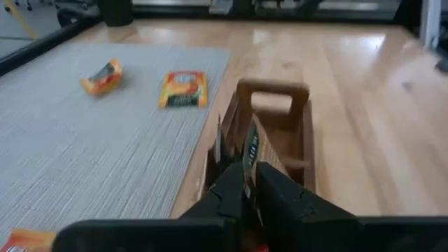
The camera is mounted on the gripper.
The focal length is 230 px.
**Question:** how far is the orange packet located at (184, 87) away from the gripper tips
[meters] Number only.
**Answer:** 0.240

